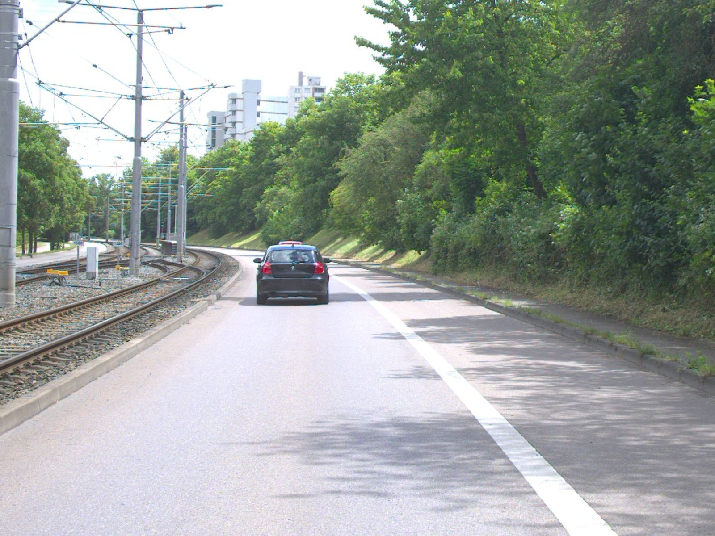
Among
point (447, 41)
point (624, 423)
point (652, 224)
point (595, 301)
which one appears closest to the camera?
point (624, 423)

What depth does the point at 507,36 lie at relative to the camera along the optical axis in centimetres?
4174

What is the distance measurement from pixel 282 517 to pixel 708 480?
304 cm

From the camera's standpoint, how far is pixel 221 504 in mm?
8953

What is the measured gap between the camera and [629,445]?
38.4 ft

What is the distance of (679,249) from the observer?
25211 mm

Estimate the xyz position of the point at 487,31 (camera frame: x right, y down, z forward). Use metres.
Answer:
(3.57, -6.44, 41.92)

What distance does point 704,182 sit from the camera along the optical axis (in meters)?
23.4

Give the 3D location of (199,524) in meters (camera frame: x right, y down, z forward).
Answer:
(-0.87, 1.39, 8.37)

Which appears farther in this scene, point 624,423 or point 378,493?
point 624,423

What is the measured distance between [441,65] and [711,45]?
52.7ft

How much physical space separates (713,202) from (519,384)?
7.69 meters

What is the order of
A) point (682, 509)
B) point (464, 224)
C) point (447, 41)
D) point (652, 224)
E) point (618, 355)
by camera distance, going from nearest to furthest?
point (682, 509) → point (618, 355) → point (652, 224) → point (447, 41) → point (464, 224)

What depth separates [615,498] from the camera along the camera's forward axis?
30.4 feet

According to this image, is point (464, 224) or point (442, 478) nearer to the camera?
point (442, 478)

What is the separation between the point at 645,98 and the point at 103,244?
28.2 metres

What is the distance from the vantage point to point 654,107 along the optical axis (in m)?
27.4

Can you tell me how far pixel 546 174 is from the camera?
4380cm

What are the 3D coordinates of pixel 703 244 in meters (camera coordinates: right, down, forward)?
(5.26, -0.36, 23.26)

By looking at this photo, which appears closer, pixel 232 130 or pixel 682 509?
pixel 682 509

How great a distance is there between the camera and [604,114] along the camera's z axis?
1108 inches

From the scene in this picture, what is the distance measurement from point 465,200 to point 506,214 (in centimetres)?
2033

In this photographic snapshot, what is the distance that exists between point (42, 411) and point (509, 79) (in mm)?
29783
